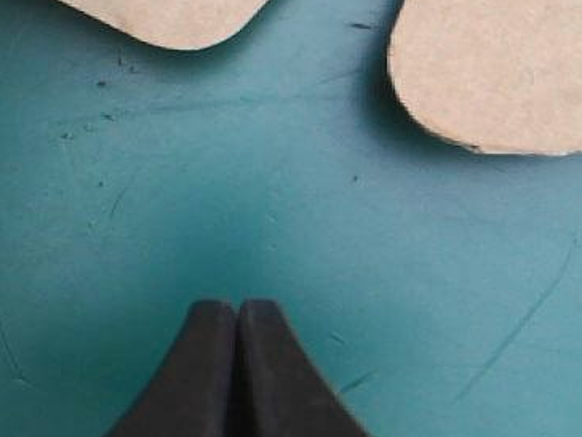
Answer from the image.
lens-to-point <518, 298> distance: 7.9 inches
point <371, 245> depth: 7.8 inches
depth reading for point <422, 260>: 7.8 inches
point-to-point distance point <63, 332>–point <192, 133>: 2.3 inches
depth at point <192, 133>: 7.6 inches
